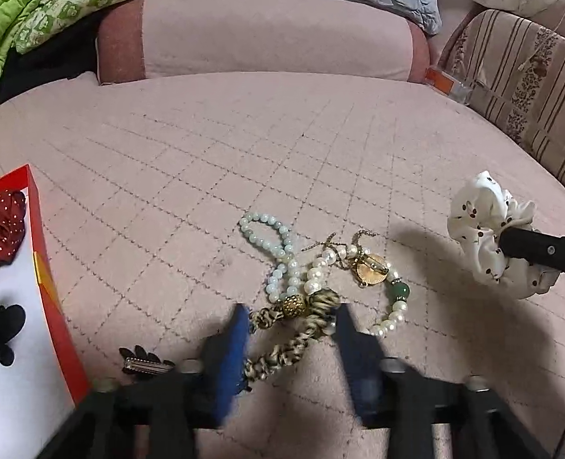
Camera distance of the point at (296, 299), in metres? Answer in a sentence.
From where the picture was taken, the point at (296, 299) is about 0.148 metres away.
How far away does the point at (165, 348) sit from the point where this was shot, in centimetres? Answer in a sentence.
The point at (165, 348) lies at roughly 12.8 centimetres from the camera.
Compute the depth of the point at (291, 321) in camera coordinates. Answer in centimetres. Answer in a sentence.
Along the camera's viewing axis, the point at (291, 321) is 15.0 centimetres out.
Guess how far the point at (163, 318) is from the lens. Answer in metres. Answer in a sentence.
The estimated depth of the point at (163, 318) from the camera is 0.140 metres.
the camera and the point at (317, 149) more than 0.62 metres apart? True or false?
false
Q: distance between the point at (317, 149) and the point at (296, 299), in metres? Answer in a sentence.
The distance of the point at (317, 149) from the point at (296, 299) is about 0.184 metres.
